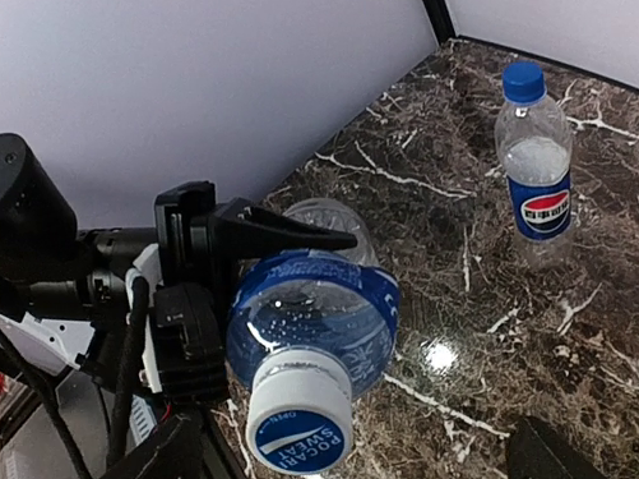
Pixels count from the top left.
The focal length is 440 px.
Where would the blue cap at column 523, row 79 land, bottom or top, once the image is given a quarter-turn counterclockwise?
top
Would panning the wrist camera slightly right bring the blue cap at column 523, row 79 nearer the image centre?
yes
